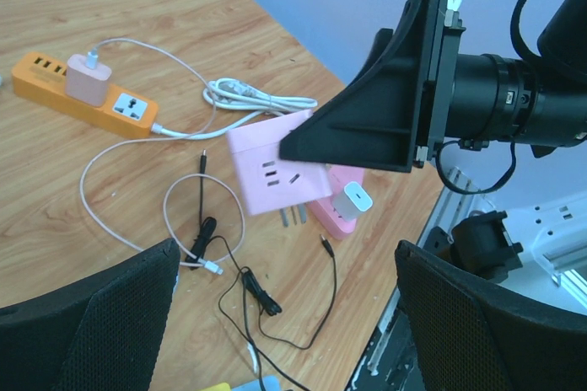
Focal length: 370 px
Could you work out how far sideways the hand has to go to line up with the cube at (276,173) (centimetres)? Format: JSON Positive means right.

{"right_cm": -0.7}

Could you work out how far sideways the hand has to go to line up with the pink triangular socket at (341,212) (centimetres)? Format: JSON Count right as positive.

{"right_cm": 7.4}

Along the line the hand is pointing, how far ahead of the fingertips does the cube at (276,173) lie (centimetres)? Format: JSON

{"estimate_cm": 8.1}

